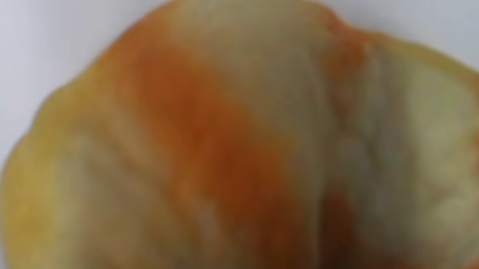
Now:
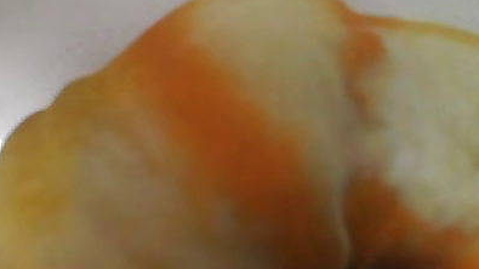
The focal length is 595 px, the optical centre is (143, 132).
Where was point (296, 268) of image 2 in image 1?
on the gripper
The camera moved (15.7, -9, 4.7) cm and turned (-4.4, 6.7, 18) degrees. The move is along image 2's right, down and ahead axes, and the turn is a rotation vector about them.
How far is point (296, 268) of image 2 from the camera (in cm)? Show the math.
Match in image 1: it moves with the camera, so can't triangulate
Depth ≈ 9.1 cm
